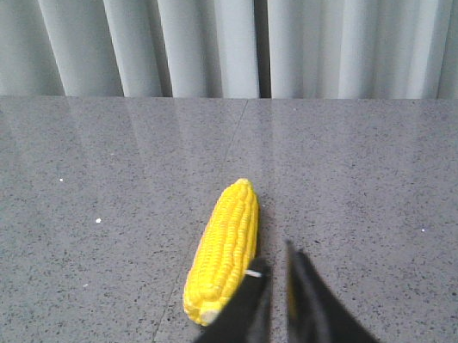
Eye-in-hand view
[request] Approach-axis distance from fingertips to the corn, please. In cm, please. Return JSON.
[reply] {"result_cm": 19.3}
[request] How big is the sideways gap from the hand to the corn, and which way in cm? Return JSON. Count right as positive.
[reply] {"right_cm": -4.1}
